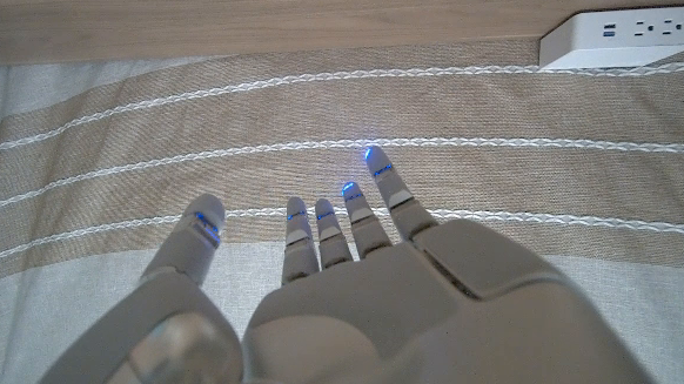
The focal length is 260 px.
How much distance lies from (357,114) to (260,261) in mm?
298

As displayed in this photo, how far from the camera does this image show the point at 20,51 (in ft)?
1.417

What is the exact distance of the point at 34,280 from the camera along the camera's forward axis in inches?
20.66

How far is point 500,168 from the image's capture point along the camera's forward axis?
1.477 ft

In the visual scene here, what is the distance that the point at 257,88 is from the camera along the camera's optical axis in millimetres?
465

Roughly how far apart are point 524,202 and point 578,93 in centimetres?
17.8

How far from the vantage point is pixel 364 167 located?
453 mm

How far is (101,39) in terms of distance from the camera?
40.3cm

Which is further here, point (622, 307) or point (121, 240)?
point (121, 240)

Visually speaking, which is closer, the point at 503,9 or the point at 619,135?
the point at 503,9

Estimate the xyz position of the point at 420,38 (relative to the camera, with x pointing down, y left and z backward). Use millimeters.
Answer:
(-228, -124, -436)

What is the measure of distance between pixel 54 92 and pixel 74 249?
0.298 meters

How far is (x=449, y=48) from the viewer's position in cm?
45.1

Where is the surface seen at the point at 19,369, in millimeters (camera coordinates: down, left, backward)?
(333, 660, -498)

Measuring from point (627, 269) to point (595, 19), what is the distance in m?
0.350

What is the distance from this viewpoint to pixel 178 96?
19.13 inches

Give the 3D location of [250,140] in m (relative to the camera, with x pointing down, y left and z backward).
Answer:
(-0.085, 0.166, -0.468)

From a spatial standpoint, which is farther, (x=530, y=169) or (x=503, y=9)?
(x=530, y=169)

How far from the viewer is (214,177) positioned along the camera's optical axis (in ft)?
1.581

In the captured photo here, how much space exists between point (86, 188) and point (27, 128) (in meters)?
0.144

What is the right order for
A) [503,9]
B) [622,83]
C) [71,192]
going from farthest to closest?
[71,192] > [622,83] > [503,9]

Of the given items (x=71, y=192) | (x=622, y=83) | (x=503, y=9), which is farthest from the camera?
(x=71, y=192)

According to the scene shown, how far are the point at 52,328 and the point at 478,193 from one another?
0.889m
